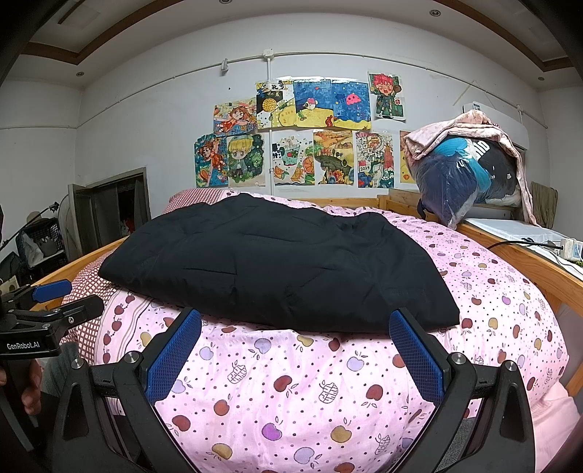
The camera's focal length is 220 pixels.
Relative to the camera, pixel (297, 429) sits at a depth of 15.6 centimeters.
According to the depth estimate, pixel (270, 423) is 16.2 centimeters from the camera.
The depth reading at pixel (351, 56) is 111.6 centimeters.
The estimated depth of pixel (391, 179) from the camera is 136.8 centimeters.
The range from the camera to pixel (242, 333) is 23.9 centimeters.
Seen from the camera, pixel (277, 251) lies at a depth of 26.1 centimeters.
